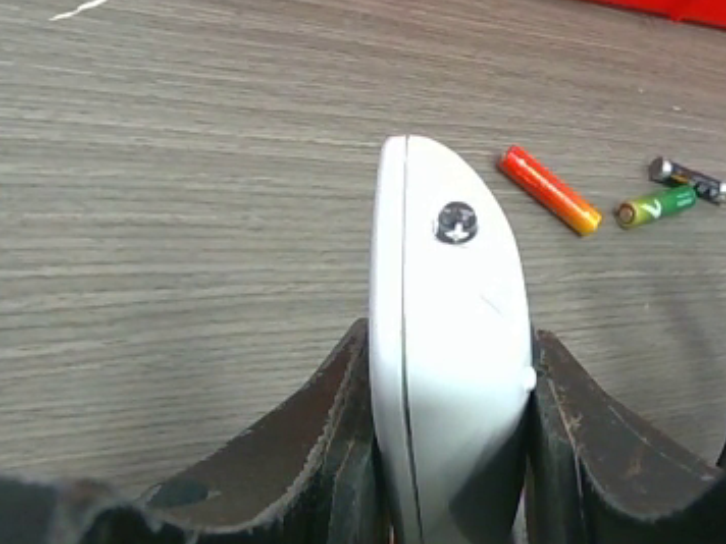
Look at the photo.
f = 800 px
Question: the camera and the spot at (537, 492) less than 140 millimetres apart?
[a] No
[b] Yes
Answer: b

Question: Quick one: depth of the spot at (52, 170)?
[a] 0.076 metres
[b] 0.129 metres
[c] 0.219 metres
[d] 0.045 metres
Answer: c

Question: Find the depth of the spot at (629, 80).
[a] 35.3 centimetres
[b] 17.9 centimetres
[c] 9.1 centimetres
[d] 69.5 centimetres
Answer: a

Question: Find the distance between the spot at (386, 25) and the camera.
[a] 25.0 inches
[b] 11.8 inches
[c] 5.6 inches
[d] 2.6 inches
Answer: b

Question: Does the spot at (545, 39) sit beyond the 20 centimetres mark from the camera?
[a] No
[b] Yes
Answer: b

